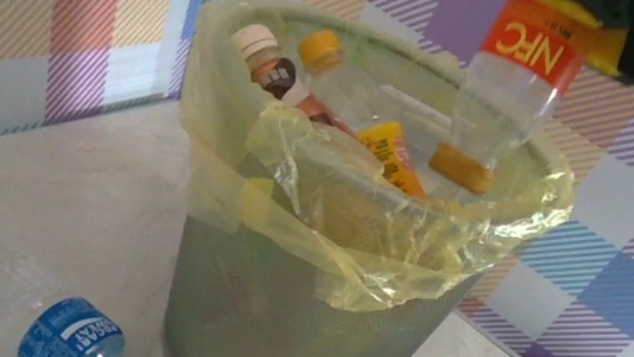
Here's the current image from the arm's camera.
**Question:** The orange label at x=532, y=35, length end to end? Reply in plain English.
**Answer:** It's 0.05 meters long.

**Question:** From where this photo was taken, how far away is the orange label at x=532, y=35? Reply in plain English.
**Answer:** It's about 0.30 meters away.

